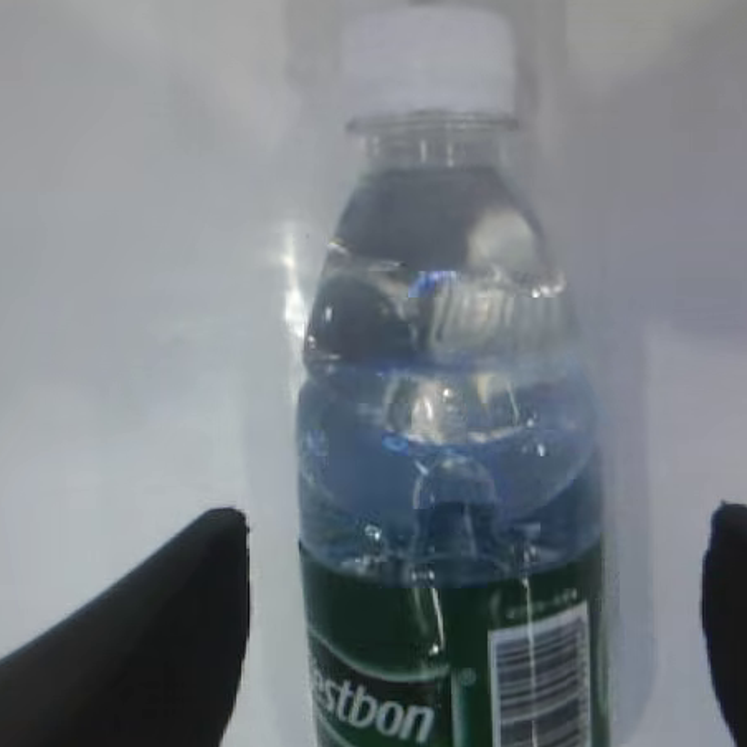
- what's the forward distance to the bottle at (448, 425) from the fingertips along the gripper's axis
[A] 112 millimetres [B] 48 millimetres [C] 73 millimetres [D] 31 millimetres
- [D]
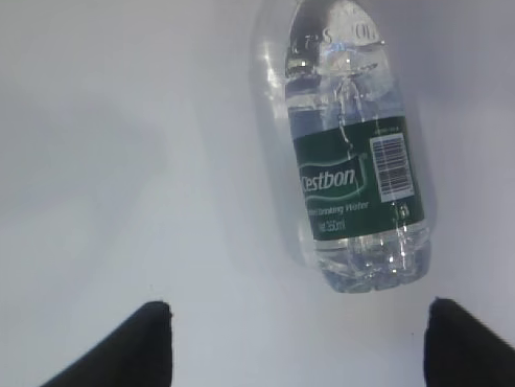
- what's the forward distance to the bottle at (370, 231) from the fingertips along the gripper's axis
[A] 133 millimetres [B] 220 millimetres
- [A]
